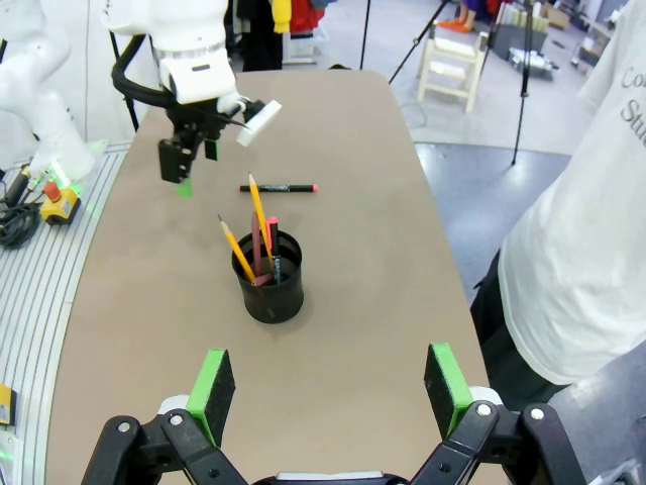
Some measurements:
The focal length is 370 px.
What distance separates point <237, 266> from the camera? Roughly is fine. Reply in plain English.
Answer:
Measured from the camera, point <237, 266> is 17 inches away.
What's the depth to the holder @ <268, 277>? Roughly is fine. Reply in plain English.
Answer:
From the look of it, the holder @ <268, 277> is 17 inches from the camera.
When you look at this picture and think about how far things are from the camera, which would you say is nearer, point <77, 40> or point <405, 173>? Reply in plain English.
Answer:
In the comparison between point <77, 40> and point <405, 173>, the closer to the camera is point <405, 173>.
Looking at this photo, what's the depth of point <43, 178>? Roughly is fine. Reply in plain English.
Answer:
The camera depth at point <43, 178> is 30 inches.
